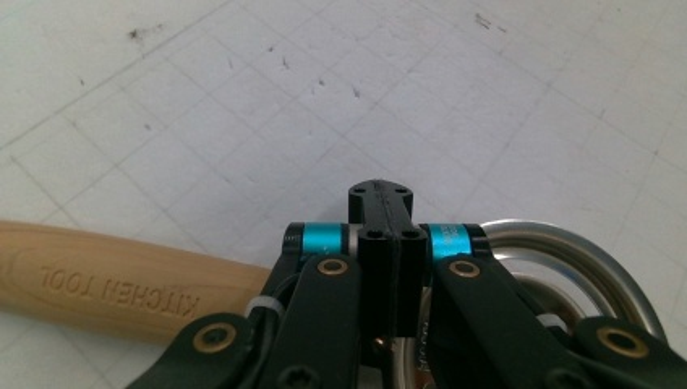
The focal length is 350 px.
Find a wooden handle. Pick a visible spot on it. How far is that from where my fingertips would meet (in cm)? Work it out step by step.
Where the fingertips would meet: pixel (373, 217), depth ≈ 11.4 cm
Wooden handle: pixel (117, 287), depth ≈ 7.8 cm
Forward = object depth − fingertip depth = 7.8 − 11.4 = -3.6 cm
Right of the fingertips ≈ -6.0 cm
Down from the fingertips ≈ 1.4 cm
Straight-line distance = √(forward² + right² + down²) = √((-3.6)² + (-6.0)² + 1.4²) = 7.1 cm
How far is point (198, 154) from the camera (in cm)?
11.8
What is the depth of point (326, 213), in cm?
11.4
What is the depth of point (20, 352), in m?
0.090
